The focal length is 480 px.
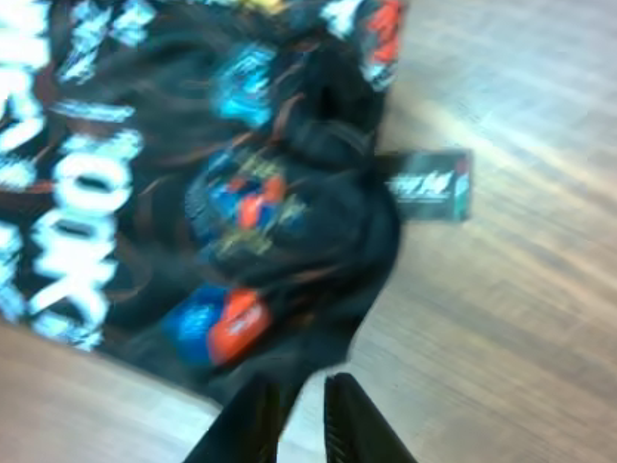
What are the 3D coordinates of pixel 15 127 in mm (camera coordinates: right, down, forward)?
(-124, -44, 199)

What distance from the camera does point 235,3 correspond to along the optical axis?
0.631 feet

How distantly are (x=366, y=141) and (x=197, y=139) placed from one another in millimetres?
67

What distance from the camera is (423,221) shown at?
8.10 inches

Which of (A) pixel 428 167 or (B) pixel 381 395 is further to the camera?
(B) pixel 381 395

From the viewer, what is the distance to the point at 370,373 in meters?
0.222

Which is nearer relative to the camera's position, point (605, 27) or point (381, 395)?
point (605, 27)

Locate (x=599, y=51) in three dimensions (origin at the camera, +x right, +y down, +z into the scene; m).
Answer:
(0.112, -0.069, 0.184)

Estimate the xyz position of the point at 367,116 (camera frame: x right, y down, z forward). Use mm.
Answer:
(24, -46, 192)

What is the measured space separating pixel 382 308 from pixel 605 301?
0.300ft

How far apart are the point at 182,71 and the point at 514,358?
0.184 metres

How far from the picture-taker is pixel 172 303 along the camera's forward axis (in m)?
0.201

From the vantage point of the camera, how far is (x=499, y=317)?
208 mm

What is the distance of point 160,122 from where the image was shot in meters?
0.191

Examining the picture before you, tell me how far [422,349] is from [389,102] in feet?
0.357

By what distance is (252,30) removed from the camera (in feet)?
0.613

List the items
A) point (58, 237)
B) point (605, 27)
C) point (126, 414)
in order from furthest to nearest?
point (126, 414) → point (58, 237) → point (605, 27)

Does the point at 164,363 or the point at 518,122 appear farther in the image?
the point at 164,363

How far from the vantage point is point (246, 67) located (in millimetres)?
184

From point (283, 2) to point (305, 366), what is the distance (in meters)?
0.154

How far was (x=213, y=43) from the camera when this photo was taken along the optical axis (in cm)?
18.4

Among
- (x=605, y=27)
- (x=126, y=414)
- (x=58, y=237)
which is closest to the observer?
(x=605, y=27)

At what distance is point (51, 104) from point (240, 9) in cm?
8.7
